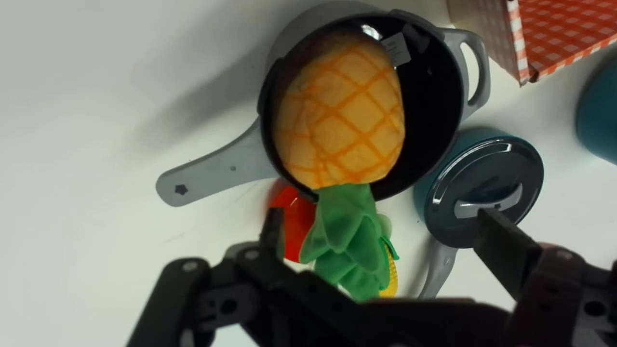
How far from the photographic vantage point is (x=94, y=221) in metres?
0.280

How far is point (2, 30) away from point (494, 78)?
0.350m

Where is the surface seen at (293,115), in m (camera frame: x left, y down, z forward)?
(0.009, -0.032, 0.189)

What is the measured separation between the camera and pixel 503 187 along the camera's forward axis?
30.7cm

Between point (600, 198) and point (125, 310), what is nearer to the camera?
point (125, 310)

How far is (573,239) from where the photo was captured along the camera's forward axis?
41.0 cm

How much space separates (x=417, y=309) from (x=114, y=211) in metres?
0.261

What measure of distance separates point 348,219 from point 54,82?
210 mm

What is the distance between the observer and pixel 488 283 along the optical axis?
414 mm

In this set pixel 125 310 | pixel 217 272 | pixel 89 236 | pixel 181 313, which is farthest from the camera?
pixel 125 310

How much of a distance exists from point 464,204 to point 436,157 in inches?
4.46

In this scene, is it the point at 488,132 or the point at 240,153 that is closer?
the point at 240,153

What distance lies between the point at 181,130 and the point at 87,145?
2.58 inches

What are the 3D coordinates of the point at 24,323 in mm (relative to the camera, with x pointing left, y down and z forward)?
(249, 130, 309)

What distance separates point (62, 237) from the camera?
11.05 inches

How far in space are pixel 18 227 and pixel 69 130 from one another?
93mm

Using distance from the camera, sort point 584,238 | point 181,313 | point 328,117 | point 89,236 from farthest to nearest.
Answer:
1. point 584,238
2. point 89,236
3. point 328,117
4. point 181,313

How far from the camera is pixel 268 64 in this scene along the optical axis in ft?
0.771

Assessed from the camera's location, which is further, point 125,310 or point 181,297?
point 125,310

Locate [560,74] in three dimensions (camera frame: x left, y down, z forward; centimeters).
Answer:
(-21.8, -8.8, 30.8)

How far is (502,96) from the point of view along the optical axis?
30.5 centimetres

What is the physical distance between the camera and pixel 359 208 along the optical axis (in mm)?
198

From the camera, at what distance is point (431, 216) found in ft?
1.009
